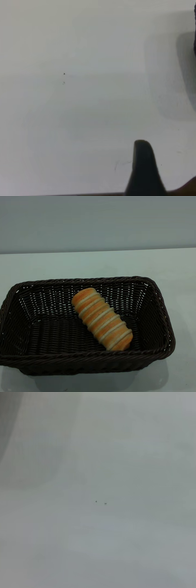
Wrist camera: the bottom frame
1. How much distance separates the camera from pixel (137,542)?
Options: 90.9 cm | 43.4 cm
43.4 cm
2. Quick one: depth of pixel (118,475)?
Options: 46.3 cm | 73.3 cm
46.3 cm
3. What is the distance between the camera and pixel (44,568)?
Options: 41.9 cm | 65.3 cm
41.9 cm
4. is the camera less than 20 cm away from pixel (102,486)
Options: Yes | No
No
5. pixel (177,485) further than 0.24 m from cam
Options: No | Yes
Yes
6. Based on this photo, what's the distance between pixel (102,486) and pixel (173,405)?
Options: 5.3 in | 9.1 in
5.3 in
